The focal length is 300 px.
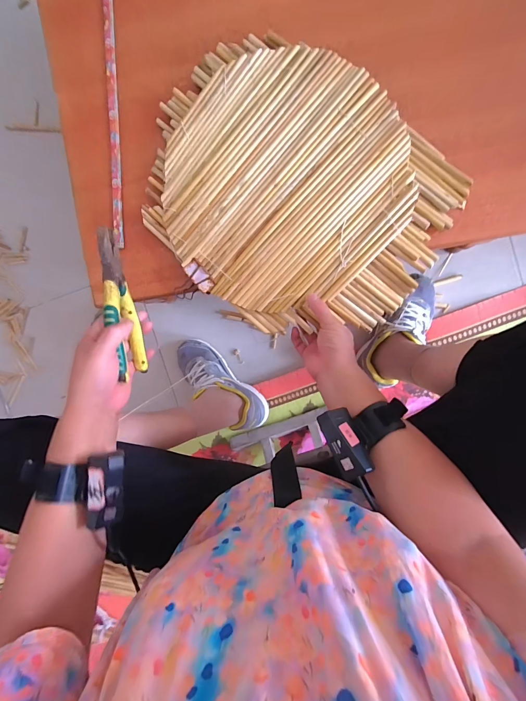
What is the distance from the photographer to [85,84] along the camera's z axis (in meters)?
0.476

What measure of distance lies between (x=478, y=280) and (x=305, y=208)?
0.448m

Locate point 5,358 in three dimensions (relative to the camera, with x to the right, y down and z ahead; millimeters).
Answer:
(-692, 20, 820)

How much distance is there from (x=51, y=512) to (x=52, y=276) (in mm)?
721

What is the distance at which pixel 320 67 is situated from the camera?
1.337ft

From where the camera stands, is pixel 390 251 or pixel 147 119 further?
pixel 147 119

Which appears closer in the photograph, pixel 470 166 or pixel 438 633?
pixel 438 633

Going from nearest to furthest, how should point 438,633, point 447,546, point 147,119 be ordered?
1. point 438,633
2. point 447,546
3. point 147,119

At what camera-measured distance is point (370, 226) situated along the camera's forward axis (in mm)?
413

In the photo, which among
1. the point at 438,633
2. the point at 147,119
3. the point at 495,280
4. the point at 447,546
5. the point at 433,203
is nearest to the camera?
the point at 438,633

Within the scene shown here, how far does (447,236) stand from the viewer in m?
0.424

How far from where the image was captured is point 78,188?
1.607 ft

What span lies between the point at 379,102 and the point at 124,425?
571 mm

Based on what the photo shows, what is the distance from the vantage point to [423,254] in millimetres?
418

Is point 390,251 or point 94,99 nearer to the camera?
point 390,251

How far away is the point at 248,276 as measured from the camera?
1.462 feet

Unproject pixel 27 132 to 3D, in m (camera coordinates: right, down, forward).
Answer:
(-0.584, -0.540, 0.755)

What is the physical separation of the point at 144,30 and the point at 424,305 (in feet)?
2.140

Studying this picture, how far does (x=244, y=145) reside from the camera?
428 millimetres

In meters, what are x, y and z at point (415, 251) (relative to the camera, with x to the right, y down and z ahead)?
(0.209, -0.136, 0.417)

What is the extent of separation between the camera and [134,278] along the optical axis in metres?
0.491

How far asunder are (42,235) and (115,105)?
47.1 cm

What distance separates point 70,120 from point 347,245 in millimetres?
478
